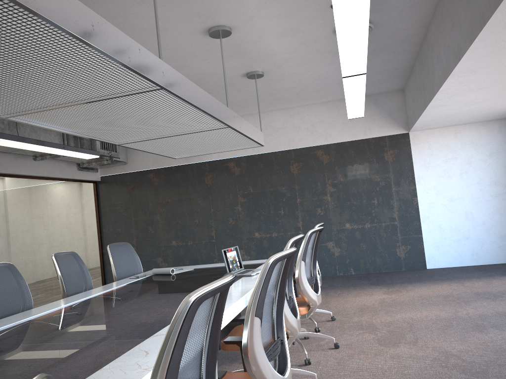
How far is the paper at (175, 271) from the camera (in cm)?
537.5
